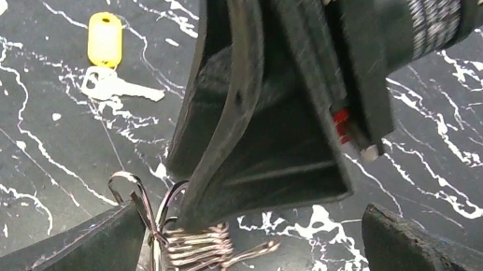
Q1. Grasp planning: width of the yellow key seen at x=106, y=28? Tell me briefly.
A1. Around 0.022m across.

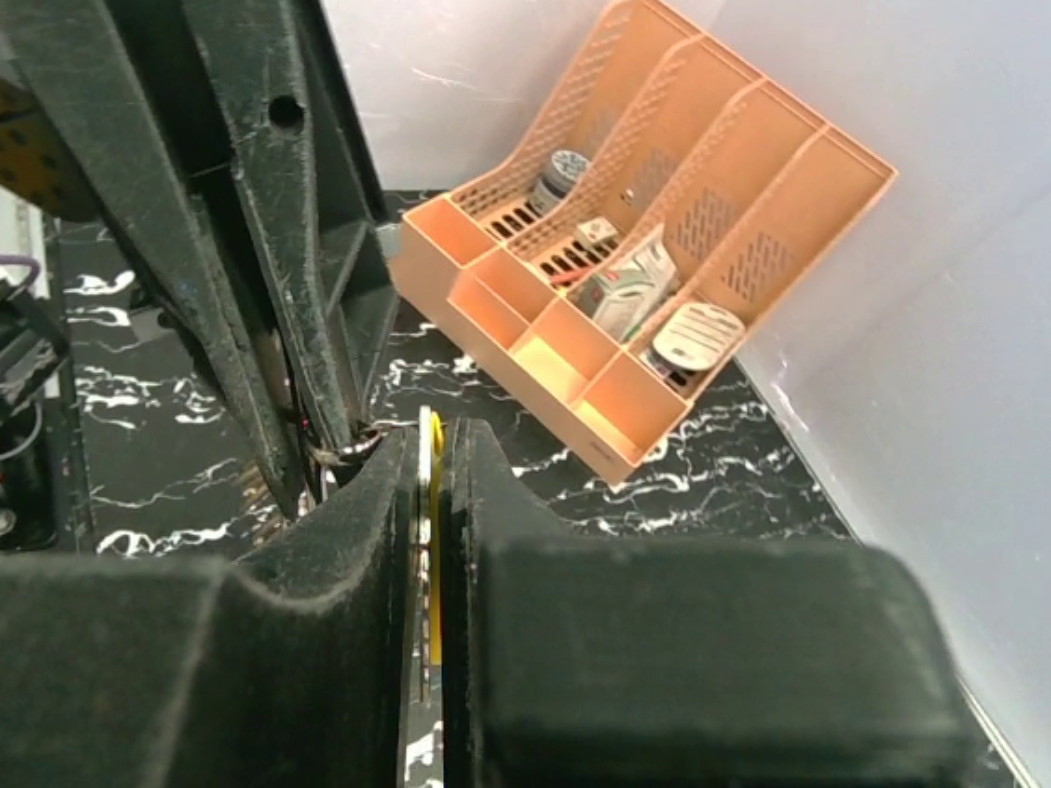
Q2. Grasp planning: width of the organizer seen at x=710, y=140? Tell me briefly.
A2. Around 0.404m across.

